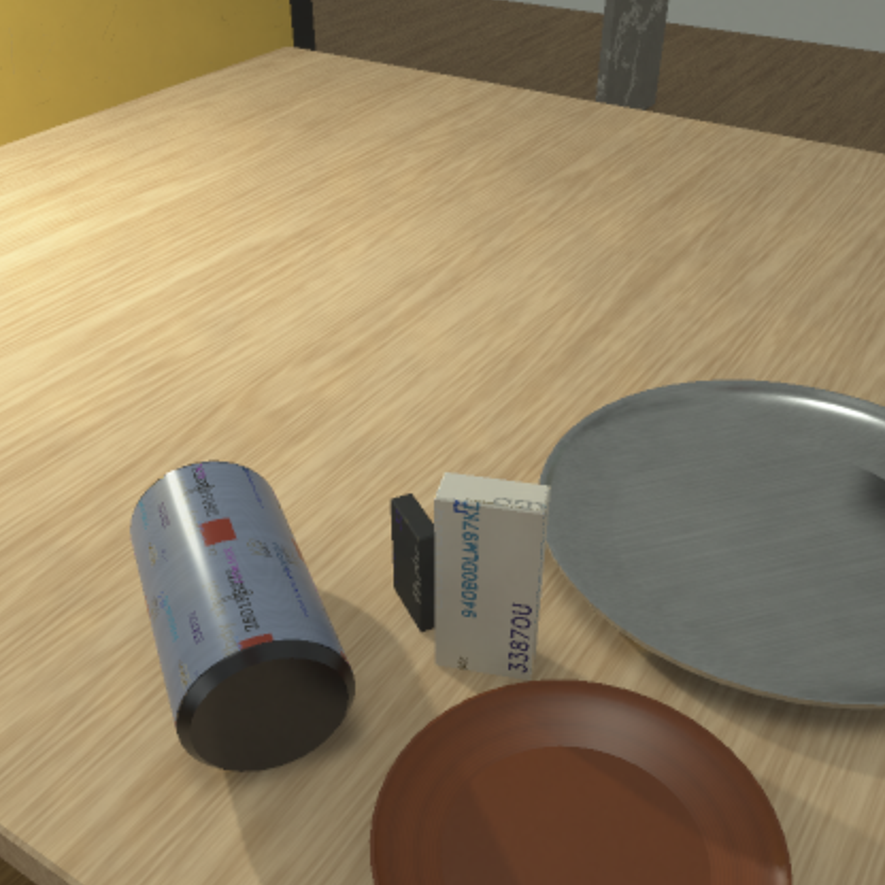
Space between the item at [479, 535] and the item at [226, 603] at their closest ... 4.1 centimetres
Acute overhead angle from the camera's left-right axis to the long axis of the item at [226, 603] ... 68°
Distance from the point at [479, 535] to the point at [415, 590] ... 6.5 centimetres
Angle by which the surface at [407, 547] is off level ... 90°
